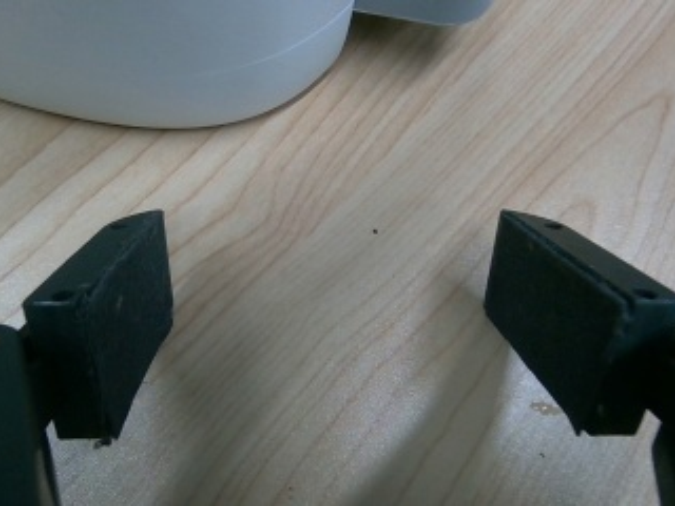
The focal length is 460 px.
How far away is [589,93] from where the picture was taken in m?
0.14

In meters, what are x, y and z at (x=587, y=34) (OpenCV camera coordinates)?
(0.078, -0.069, 0.150)

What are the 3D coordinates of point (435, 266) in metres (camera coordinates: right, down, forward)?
(0.023, 0.003, 0.111)

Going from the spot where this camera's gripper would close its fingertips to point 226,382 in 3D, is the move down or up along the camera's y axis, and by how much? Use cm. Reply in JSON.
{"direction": "down", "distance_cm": 3.2}

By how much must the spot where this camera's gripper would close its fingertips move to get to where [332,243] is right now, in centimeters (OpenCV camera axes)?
(0.3, 0.2, 0.3)

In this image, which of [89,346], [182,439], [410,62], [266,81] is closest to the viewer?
[89,346]

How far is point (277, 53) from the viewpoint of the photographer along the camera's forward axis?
10.4 centimetres

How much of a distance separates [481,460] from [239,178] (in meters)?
0.08

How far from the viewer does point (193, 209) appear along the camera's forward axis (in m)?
0.11

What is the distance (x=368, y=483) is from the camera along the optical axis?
89 millimetres

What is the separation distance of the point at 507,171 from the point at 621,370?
7.0 cm

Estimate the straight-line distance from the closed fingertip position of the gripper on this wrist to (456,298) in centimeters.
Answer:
3.5

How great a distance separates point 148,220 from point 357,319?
49 mm

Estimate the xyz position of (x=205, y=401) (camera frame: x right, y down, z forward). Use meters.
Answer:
(-0.027, 0.031, 0.093)

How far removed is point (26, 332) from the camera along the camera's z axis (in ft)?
0.20

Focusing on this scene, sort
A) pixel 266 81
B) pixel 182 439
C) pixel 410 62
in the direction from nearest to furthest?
1. pixel 182 439
2. pixel 266 81
3. pixel 410 62

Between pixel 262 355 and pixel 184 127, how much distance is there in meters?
0.06

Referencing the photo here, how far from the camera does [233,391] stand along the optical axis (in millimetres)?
94

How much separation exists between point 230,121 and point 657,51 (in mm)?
133

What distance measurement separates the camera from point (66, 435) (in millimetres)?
64

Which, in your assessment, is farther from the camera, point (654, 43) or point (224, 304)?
point (654, 43)

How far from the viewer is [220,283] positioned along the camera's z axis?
104 millimetres

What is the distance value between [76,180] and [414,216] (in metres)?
0.09

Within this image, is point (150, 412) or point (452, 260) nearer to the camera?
point (150, 412)

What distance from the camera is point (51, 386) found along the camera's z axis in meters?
0.06

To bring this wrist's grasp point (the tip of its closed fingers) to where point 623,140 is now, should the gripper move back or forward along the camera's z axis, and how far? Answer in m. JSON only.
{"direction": "forward", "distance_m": 0.025}

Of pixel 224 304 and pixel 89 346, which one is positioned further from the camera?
pixel 224 304
